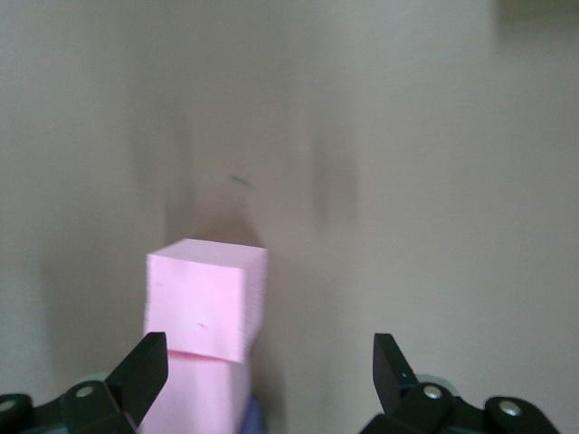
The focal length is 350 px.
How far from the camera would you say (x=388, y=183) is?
0.810 feet

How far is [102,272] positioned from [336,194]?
0.196 m

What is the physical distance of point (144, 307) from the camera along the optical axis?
28.0 centimetres

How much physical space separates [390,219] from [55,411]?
0.692ft

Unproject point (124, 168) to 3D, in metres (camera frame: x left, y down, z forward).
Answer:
(0.129, -0.040, 0.268)

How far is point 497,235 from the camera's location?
243mm

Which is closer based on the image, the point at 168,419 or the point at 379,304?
the point at 168,419

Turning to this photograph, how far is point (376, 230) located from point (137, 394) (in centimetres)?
18.2

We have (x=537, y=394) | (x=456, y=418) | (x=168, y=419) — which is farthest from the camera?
(x=537, y=394)

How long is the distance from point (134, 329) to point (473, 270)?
26.5 cm

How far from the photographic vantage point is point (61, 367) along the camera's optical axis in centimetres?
29.5

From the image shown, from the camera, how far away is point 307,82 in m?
0.245

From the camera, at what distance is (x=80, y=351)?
292 mm

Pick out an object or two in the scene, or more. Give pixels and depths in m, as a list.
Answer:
- pink cube (205, 303): 0.211 m

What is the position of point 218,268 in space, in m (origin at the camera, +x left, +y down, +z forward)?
(0.044, 0.028, 0.207)

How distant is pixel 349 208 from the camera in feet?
0.828

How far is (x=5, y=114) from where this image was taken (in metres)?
0.273
